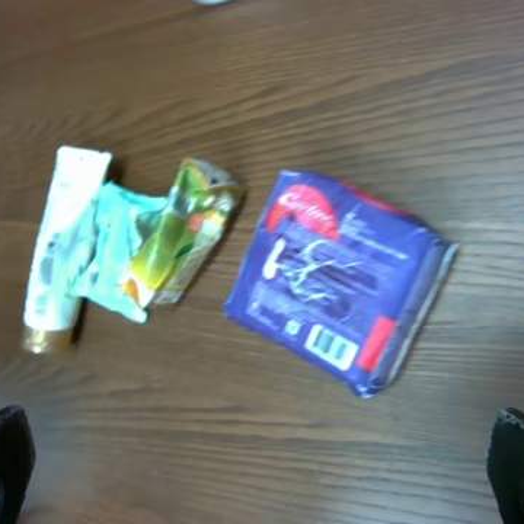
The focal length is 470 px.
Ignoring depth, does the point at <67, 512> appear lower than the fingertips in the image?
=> Yes.
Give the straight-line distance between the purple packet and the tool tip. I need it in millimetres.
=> Distance is 234 mm.
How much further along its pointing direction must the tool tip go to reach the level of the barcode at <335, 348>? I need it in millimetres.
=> Roughly 194 mm.
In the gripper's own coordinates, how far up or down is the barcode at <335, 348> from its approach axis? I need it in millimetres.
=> It's 116 mm down in the gripper's frame.
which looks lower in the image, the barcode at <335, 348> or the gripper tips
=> In the image, the gripper tips appear lower than the barcode at <335, 348>.
